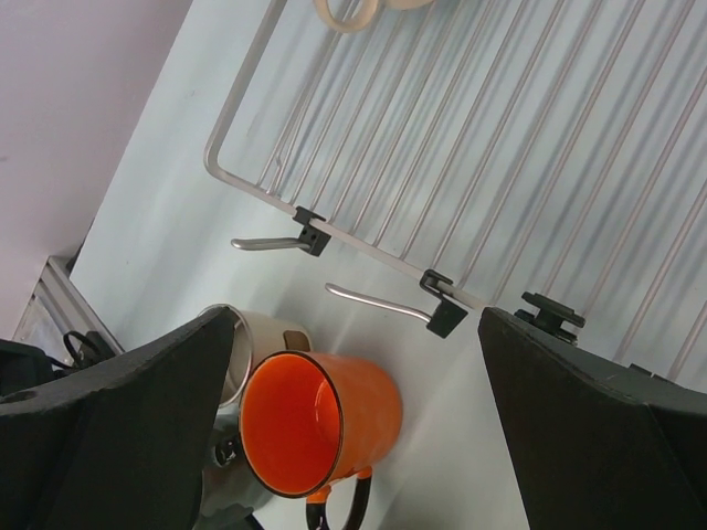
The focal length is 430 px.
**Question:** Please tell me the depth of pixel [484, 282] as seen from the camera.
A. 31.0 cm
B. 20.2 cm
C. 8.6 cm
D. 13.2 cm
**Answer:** A

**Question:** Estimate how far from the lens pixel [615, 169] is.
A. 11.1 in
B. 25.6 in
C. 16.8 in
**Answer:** A

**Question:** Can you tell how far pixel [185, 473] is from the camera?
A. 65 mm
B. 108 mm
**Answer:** B

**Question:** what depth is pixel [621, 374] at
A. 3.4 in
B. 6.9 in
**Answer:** A

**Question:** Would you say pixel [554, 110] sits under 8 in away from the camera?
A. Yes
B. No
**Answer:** B

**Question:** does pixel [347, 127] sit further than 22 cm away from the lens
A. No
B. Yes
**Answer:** B

